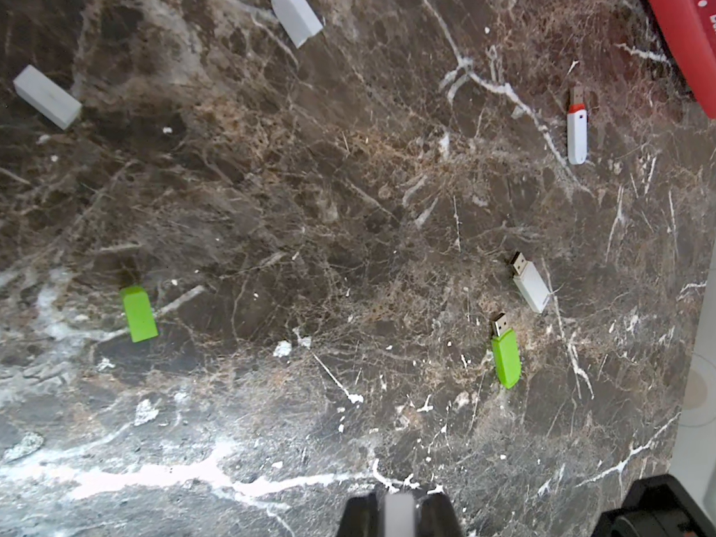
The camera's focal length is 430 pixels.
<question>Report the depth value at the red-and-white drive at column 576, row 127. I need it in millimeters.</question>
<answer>325 mm</answer>
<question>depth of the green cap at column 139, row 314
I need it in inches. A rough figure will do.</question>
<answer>7 in</answer>
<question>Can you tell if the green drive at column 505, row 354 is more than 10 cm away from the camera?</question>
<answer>yes</answer>
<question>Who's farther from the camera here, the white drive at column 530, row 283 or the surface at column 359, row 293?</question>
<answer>the white drive at column 530, row 283</answer>
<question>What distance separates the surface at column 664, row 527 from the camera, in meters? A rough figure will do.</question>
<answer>0.12 m</answer>
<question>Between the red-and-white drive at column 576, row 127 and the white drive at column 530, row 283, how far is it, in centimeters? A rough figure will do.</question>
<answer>12 cm</answer>
